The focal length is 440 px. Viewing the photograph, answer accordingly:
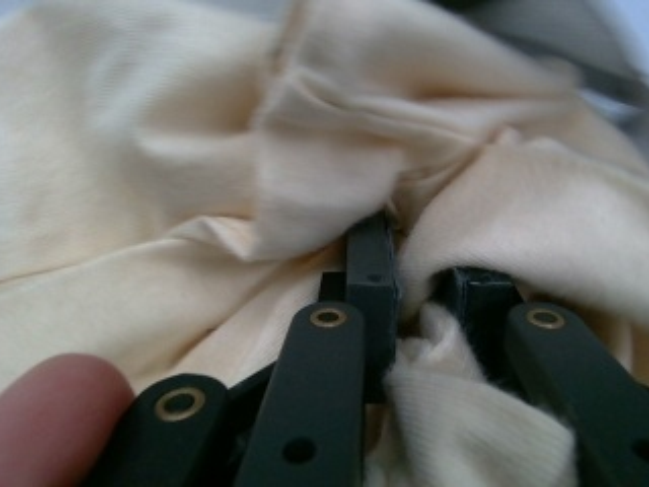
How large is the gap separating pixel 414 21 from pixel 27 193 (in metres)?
0.111

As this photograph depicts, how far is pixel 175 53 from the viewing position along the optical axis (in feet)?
0.359

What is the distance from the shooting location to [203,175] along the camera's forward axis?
10.3 centimetres

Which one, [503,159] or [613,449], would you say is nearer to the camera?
[613,449]

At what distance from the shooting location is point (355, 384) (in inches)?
2.39

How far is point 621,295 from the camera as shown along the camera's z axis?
0.249 feet

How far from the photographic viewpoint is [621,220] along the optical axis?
0.260 ft

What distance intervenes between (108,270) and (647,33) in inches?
10.82

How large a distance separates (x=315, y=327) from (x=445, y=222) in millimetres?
35

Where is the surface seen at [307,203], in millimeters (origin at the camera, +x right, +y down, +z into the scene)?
(-3, -8, 93)

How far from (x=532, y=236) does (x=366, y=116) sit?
0.042 metres

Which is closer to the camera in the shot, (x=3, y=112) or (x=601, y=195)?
(x=601, y=195)

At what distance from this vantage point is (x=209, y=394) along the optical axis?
0.210 feet

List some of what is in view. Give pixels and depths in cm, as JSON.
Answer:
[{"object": "cream cloth", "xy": [140, 203], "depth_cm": 11.6}]

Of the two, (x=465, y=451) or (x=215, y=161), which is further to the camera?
(x=215, y=161)

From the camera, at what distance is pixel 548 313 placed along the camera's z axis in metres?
0.073

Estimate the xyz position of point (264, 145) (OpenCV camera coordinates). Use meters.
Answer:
(-0.013, -0.021, 0.095)

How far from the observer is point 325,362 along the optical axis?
65 mm
